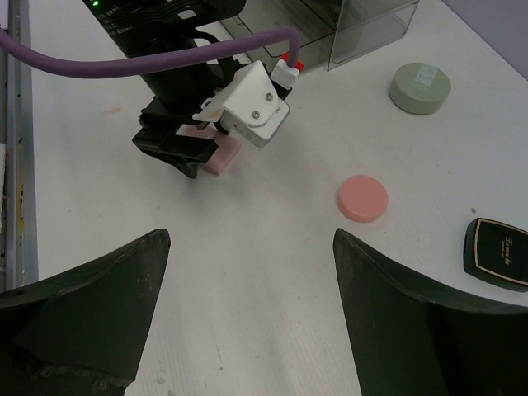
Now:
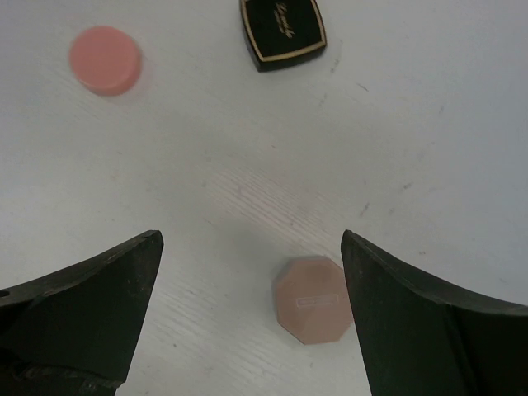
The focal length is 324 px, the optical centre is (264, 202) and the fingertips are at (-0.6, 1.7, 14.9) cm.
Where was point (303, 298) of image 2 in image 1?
out of view
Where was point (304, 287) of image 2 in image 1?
out of view
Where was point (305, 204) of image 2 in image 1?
out of view
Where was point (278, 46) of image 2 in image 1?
[493, 264]
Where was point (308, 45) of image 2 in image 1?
[518, 279]
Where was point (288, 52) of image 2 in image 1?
[499, 273]
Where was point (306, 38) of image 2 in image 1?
[519, 273]
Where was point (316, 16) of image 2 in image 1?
out of view
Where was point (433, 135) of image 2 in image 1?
out of view
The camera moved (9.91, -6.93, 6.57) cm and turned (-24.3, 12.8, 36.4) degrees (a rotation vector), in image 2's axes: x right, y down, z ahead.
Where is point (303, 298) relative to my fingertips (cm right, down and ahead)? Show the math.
In image 1: out of view, so can't triangulate
Depth ≈ 24.9 cm
Right of the camera = (x − centre x) × depth ÷ focal length = (303 − 264) × 24.9 ÷ 324 = 3.0 cm
Down from the camera = (y − centre y) × depth ÷ focal length = (298 − 202) × 24.9 ÷ 324 = 7.4 cm
From the fingertips = (right, down, depth) − fingertips = (3.0, 7.4, 24.9) − (-0.6, 1.7, 14.9) = (3.6, 5.7, 10.0) cm
Would closing now pinch that exact spot? no
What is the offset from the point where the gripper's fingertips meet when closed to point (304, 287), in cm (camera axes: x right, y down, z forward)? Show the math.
In image 1: out of view, so can't triangulate
Depth ≈ 25.0 cm
Right of the camera = (x − centre x) × depth ÷ focal length = (304 − 264) × 25.0 ÷ 324 = 3.1 cm
Down from the camera = (y − centre y) × depth ÷ focal length = (287 − 202) × 25.0 ÷ 324 = 6.6 cm
From the fingertips = (right, down, depth) − fingertips = (3.1, 6.6, 25.0) − (-0.6, 1.7, 14.9) = (3.7, 4.9, 10.1) cm
Would closing now pinch that exact spot? no
